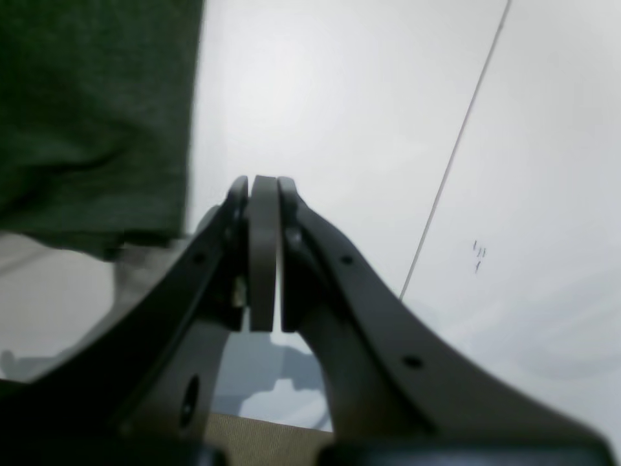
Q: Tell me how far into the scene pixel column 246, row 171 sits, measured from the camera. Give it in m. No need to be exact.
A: 0.16 m
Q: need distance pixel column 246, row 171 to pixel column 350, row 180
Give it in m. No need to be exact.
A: 0.05 m
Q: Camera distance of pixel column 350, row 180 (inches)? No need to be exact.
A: 7 in
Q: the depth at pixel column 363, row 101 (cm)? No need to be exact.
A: 17 cm
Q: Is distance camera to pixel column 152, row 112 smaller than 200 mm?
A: Yep
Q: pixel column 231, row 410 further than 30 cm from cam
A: Nope
